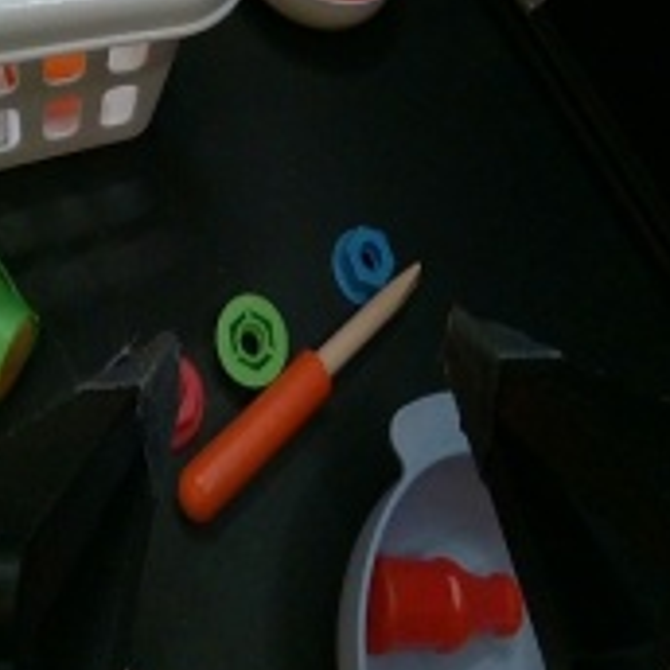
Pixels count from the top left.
For my depth test, please say which of the spot at pixel (1, 56) and the spot at pixel (294, 204) is the farther object.
The spot at pixel (294, 204).
I want the depth gap: how far behind the spot at pixel (223, 465) is the spot at pixel (430, 309)?
8.6 centimetres.
distance from camera to the spot at pixel (601, 153)?
43.8 centimetres.
